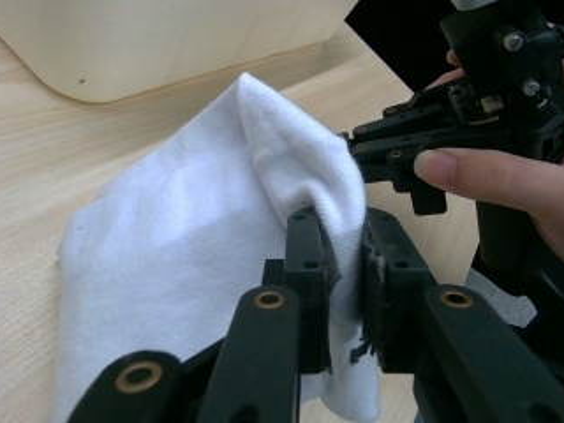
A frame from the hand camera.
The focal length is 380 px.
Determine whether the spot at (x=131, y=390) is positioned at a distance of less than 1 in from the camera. No.
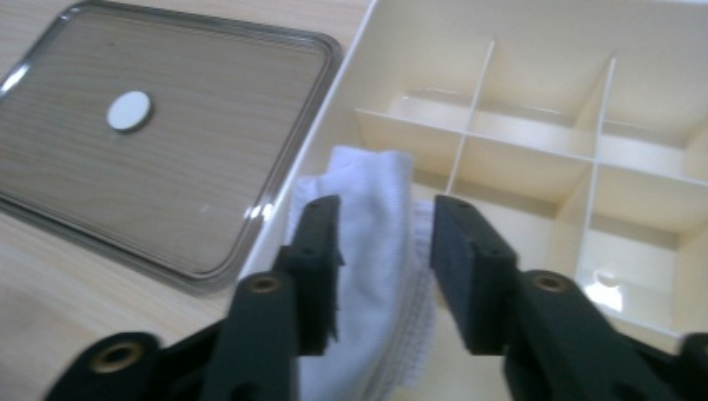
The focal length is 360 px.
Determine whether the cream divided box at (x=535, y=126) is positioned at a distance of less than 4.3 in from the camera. No.
